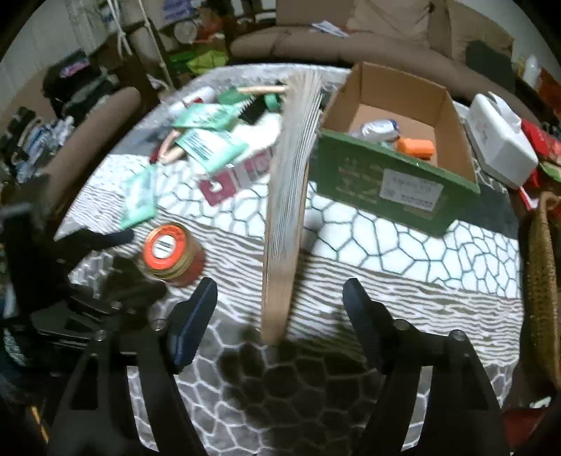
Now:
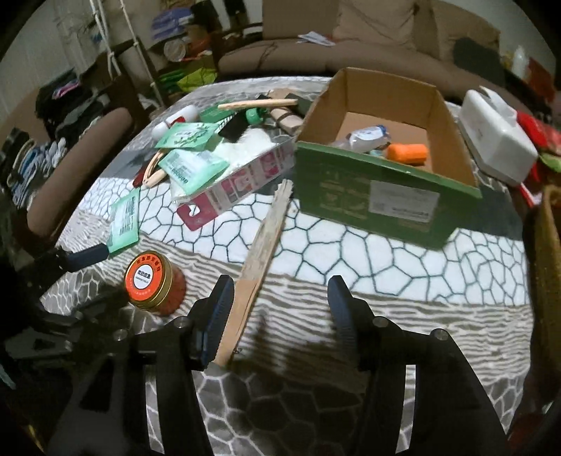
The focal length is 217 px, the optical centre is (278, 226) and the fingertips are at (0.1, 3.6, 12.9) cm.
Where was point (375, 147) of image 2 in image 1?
[386, 139]
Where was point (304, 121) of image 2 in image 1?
[325, 112]
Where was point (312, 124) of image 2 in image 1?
[332, 115]
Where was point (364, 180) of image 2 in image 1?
[378, 168]
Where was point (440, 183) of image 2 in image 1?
[444, 177]
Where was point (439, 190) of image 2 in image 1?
[443, 182]
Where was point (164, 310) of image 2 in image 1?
[183, 280]
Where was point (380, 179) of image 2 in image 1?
[392, 168]
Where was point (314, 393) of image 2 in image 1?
[325, 361]
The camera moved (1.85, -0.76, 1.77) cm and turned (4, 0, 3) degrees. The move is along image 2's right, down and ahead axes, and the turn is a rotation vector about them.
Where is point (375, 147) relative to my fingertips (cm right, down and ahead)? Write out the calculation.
Same point in image 1: (386, 139)
Lens distortion: too large to triangulate
Depth by eye: about 26.2 cm
Right of the camera: about 13.2 cm
Down from the camera: about -10.8 cm
Offset = (right, down, depth) - fingertips = (13.2, -10.8, 26.2) - (0.1, 3.6, 12.9) = (13.1, -14.4, 13.3) cm
Between the fingers? no
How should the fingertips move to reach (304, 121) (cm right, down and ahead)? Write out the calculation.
Same point in image 1: (325, 112)
Lens distortion: too large to triangulate
Depth by eye: about 18.5 cm
Right of the camera: about 2.4 cm
Down from the camera: about -9.7 cm
Offset = (right, down, depth) - fingertips = (2.4, -9.7, 18.5) - (0.1, 3.6, 12.9) = (2.3, -13.3, 5.6) cm
Between the fingers? no
